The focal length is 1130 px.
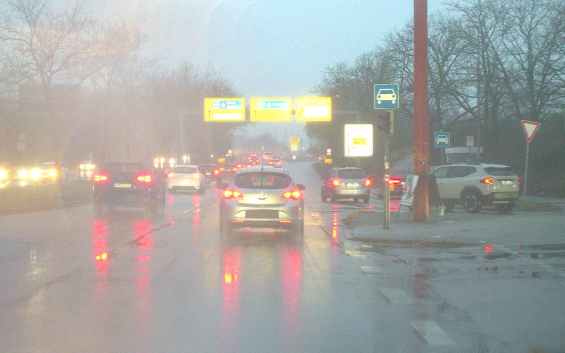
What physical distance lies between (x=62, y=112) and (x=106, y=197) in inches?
1111

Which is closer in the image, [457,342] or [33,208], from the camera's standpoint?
[457,342]

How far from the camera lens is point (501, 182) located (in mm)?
36088

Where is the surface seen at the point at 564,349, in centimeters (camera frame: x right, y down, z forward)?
(224, 137, 905)

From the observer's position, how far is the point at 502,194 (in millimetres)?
36216

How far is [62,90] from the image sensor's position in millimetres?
60271

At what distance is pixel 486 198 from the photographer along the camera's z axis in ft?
119

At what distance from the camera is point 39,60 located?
59031 mm

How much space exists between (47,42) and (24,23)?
427 cm

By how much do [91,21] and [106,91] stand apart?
14017 millimetres

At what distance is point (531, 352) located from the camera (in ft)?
29.0

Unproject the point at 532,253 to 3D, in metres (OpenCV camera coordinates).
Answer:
(8.75, 2.69, 39.79)

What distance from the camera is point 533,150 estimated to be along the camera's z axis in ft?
131

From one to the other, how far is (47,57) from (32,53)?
36.0 inches

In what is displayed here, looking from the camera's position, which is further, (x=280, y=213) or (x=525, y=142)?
(x=525, y=142)

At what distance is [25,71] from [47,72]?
43.2 inches

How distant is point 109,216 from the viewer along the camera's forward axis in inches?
1273

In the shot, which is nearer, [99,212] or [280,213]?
[280,213]

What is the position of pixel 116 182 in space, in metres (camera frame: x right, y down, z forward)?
(-4.72, 0.19, 32.23)

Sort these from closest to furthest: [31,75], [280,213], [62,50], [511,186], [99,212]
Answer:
1. [280,213]
2. [99,212]
3. [511,186]
4. [62,50]
5. [31,75]

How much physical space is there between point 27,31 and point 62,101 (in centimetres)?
402

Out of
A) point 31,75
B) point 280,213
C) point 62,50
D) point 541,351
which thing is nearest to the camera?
point 541,351

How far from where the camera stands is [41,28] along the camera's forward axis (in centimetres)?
5898
